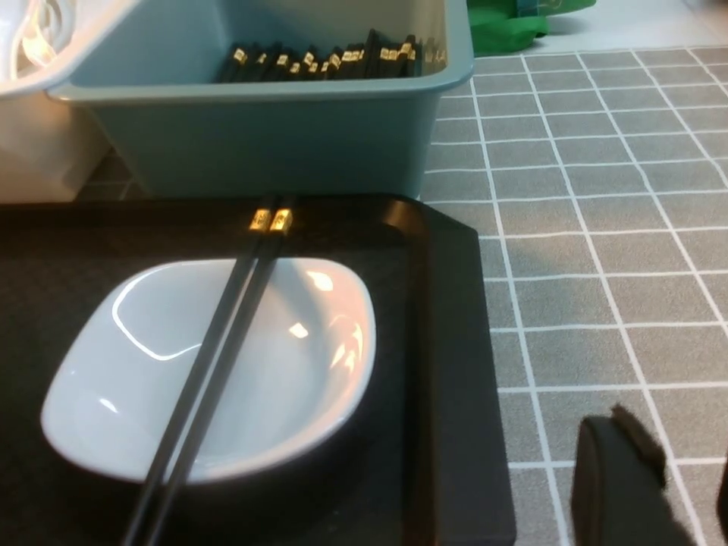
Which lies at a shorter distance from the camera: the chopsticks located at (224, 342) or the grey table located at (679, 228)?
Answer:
The chopsticks.
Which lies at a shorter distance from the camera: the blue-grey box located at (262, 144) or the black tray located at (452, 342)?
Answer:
The black tray.
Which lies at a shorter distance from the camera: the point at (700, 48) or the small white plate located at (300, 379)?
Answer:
The small white plate located at (300, 379).
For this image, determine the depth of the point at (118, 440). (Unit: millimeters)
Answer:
274 millimeters.
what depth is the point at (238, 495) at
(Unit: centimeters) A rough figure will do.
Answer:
27 centimeters.
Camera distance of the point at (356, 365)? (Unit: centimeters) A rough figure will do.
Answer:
28 centimeters.
